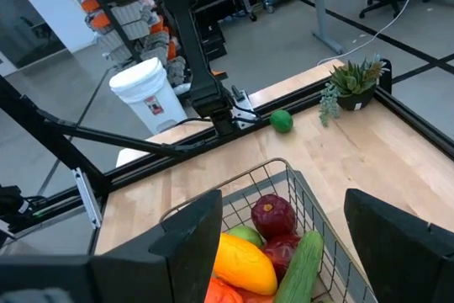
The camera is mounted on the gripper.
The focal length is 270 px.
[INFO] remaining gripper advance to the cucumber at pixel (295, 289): 139 mm.
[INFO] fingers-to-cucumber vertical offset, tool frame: 198 mm down.
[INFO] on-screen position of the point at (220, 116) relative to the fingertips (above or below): Above.
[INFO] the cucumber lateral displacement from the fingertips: 34 mm to the right.
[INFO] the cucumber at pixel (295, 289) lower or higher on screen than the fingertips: Lower.
